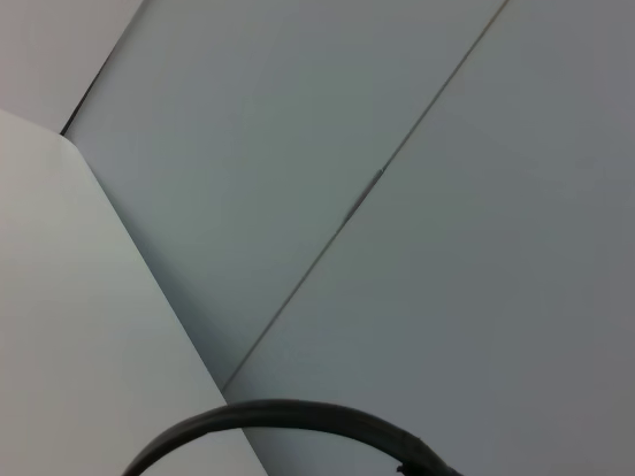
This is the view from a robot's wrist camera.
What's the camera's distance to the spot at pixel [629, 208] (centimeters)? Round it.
I'd say 40 cm.
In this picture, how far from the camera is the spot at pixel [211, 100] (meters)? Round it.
The spot at pixel [211, 100] sits about 0.65 m away.
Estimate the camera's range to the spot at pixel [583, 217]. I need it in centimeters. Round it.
It's 42 cm away.
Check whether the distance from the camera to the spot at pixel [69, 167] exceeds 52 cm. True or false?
true
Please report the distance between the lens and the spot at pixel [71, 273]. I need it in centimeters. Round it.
Maybe 53 cm.
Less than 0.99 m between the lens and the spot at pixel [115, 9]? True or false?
true
